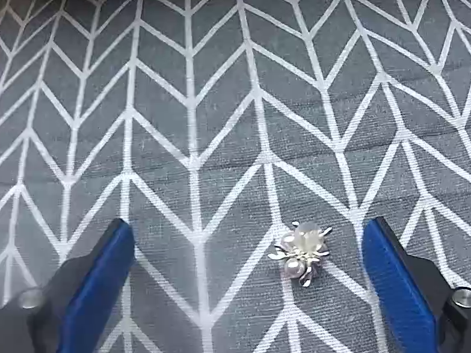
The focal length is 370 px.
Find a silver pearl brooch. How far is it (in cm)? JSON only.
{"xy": [302, 250], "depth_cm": 11.9}
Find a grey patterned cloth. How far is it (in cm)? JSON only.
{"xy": [259, 79], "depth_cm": 15.9}
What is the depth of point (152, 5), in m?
0.195
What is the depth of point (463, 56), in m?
0.156
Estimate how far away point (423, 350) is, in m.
0.062
